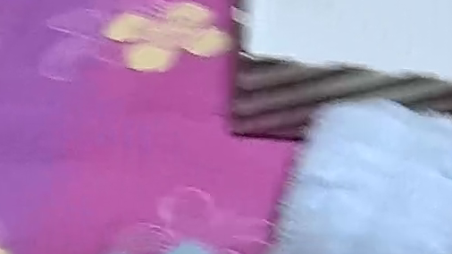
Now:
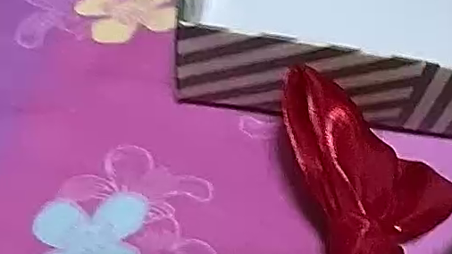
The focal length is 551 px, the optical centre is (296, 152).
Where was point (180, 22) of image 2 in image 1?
[241, 51]
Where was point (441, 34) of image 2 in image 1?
out of view
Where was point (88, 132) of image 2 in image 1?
[138, 175]
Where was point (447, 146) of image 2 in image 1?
out of view
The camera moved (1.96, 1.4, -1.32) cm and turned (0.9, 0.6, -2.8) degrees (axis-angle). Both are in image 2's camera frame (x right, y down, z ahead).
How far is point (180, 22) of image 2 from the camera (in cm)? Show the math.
In image 1: (241, 51)
Lens distortion: too large to triangulate
Estimated depth: about 15.8 cm
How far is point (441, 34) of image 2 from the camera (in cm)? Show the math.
In image 1: out of view, so can't triangulate
Estimated depth: about 23.3 cm
